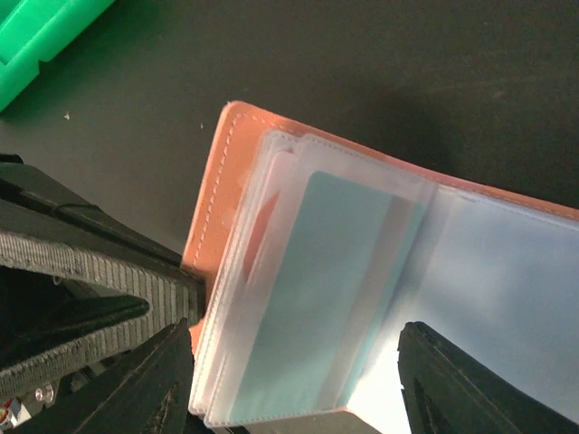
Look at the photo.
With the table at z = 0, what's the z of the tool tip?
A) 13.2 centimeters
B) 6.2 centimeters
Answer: B
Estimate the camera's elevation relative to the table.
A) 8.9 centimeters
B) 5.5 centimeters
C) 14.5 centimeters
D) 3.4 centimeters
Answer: C
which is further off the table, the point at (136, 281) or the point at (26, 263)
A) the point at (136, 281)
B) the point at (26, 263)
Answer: B
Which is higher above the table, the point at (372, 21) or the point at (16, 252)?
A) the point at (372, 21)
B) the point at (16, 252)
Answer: B
